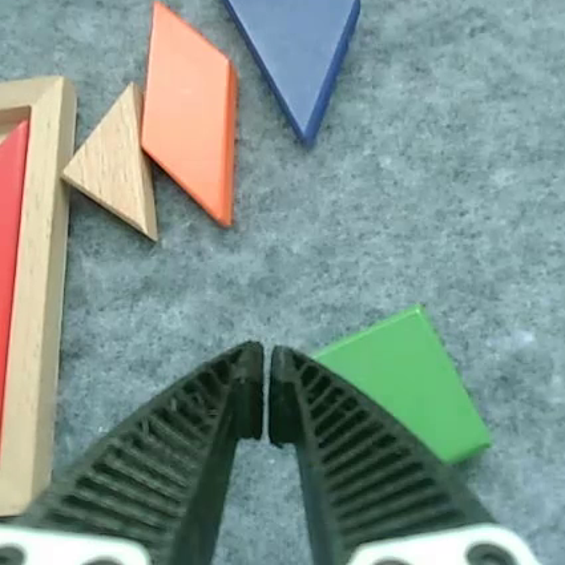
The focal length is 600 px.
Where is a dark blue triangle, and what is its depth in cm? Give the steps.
Pixel: (297, 25)
Opposite edges: (257, 60), (360, 4)
Size in pixels = sqrt((360 - 257)**2 + (60 - 4)**2) = 117 px
Actual size ~ 3.3 cm
Distance = focal length * actual size / size in pixels = 600 * 3.3 / 117 = 16.9 cm
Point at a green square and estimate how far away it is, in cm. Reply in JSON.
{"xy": [398, 362], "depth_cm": 13.8}
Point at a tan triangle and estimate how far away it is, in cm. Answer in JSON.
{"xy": [111, 169], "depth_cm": 16.5}
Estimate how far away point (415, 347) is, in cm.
13.9
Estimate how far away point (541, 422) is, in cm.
13.9
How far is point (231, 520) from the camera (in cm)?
14.2
